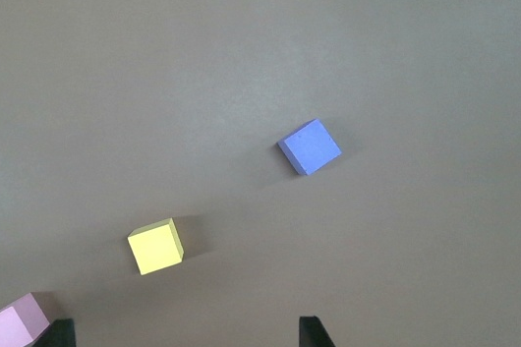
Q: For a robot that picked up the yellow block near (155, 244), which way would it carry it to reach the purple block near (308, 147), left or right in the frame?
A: Right.
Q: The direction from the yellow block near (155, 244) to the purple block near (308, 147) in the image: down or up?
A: Up.
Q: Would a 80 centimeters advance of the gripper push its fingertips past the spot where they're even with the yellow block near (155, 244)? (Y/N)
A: Y.
